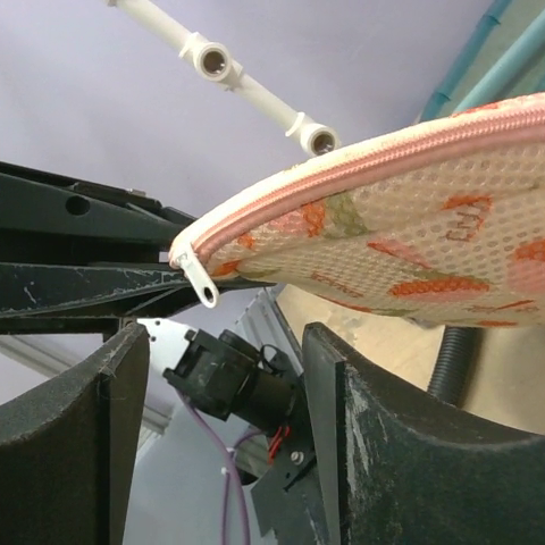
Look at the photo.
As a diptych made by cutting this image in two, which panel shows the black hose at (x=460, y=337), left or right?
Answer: right
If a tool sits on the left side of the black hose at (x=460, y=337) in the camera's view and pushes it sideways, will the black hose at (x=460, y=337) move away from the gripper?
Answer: yes
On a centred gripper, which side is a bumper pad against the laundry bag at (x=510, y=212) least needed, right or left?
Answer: left
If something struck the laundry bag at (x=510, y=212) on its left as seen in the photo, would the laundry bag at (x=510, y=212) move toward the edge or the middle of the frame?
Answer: the edge
